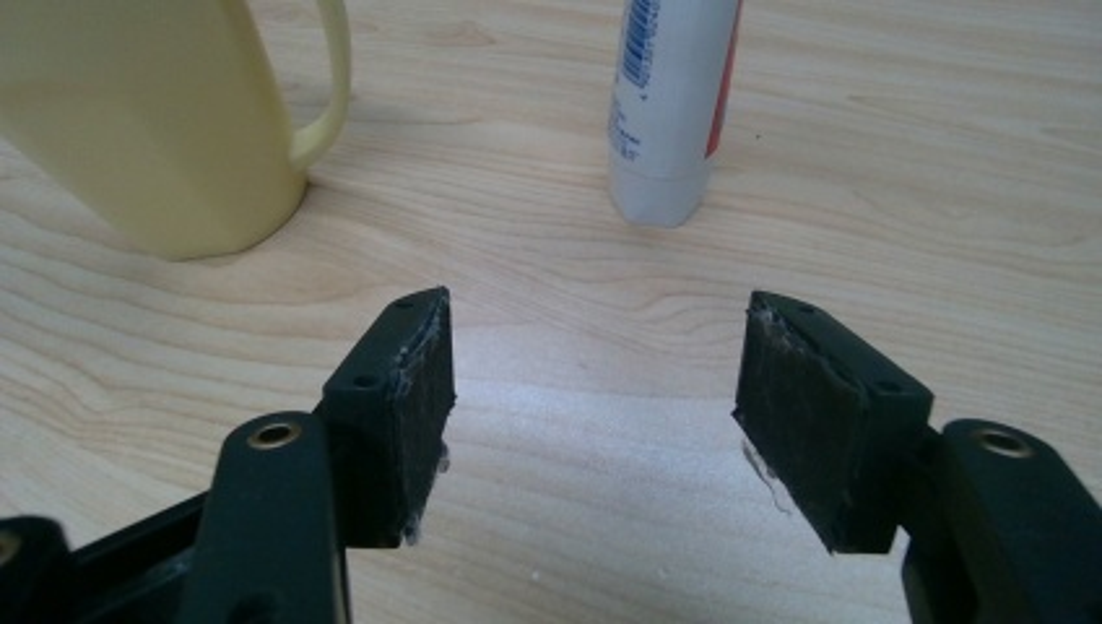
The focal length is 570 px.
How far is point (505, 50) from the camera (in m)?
0.284
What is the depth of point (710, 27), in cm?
15.3
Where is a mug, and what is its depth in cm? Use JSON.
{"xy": [162, 123], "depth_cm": 16.3}
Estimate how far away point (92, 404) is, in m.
0.179
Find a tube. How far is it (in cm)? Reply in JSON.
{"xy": [671, 105], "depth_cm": 16.4}
